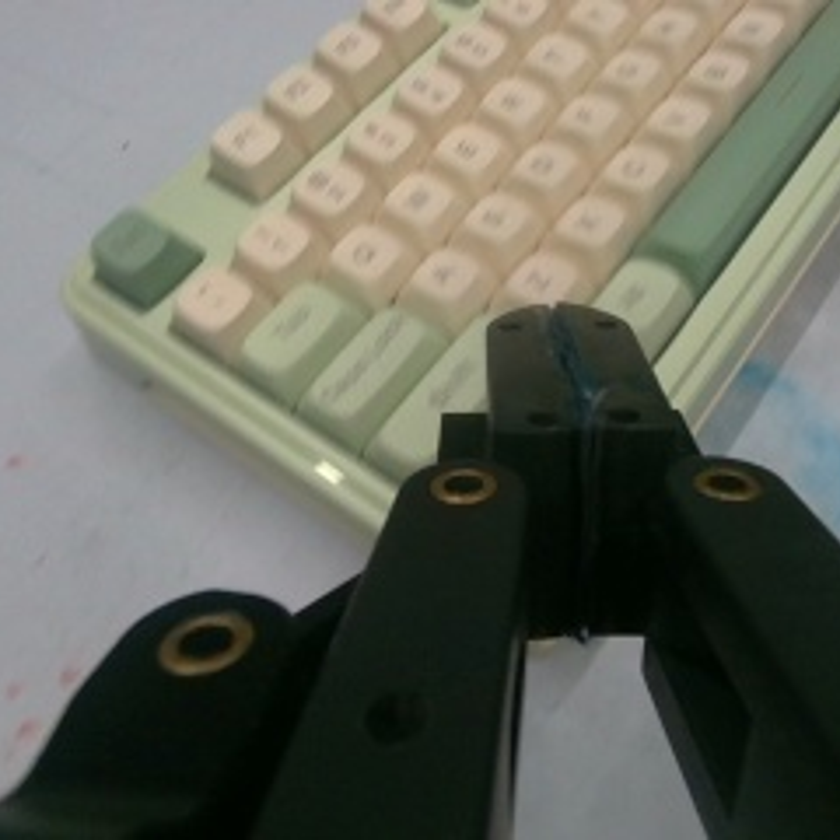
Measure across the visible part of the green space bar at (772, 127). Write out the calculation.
Real size: about 1.8 cm
Opposite edges: (746, 106), (804, 152)
Size in the image = sqrt((804 - 746)^2 + (152 - 106)^2) = 74 px
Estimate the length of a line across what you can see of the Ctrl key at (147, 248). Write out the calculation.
Real size: about 1.8 cm
Opposite edges: (119, 291), (163, 224)
Size in the image = sqrt((163 - 119)^2 + (291 - 224)^2) = 80 px
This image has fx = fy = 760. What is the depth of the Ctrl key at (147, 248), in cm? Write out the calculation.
Distance from the camera = focal length * real size / size in the image = 760 * 1.8 / 80 = 17.1 cm
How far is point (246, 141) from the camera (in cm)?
18.3
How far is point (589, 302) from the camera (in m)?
0.16
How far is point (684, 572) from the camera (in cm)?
7.6
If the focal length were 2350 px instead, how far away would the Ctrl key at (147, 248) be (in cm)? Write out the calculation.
Distance from the camera = focal length * real size / size in the image = 2350 * 1.8 / 80 = 52.9 cm
